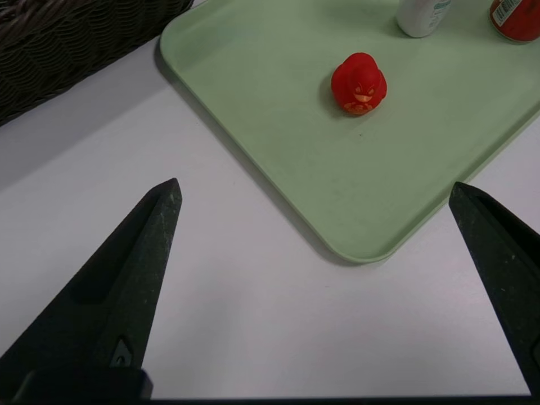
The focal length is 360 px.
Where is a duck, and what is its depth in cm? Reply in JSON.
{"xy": [358, 84], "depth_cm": 28.1}
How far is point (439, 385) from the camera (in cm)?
25.2
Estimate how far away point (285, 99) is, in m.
0.312
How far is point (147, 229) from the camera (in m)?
0.095
